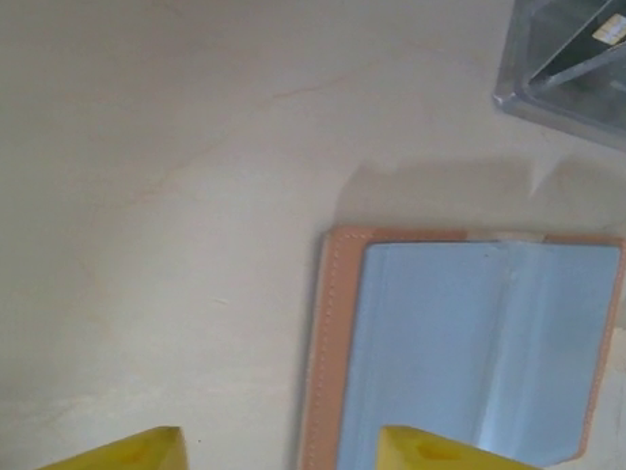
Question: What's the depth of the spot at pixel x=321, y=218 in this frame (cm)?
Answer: 16.1

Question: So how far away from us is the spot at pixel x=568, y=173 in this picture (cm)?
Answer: 21.9

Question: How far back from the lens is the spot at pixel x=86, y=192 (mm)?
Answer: 124

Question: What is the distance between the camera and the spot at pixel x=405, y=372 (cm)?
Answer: 17.9

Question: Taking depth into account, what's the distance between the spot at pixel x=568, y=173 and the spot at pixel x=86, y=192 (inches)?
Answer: 7.2

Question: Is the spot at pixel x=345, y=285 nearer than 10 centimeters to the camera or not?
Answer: nope

